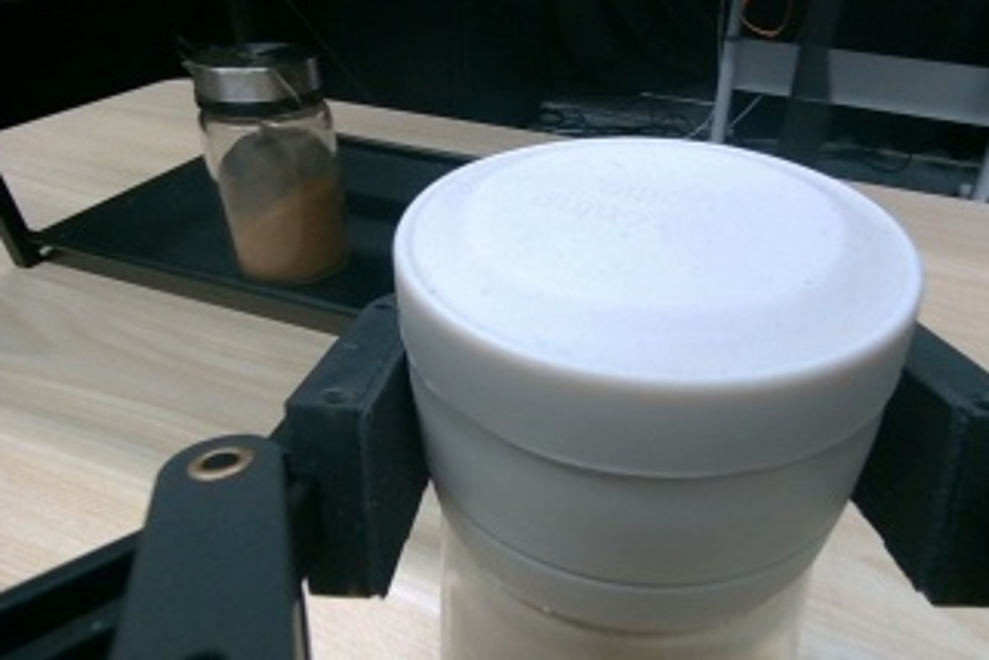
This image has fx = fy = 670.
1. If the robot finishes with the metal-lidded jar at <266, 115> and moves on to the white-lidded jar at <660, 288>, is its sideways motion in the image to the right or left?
right
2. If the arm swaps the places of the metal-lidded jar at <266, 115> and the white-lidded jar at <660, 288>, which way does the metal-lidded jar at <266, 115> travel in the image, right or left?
right
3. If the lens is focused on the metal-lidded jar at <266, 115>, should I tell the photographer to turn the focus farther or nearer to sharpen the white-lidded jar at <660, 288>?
nearer
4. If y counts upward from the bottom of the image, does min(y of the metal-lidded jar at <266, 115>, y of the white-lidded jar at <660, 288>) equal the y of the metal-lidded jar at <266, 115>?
no
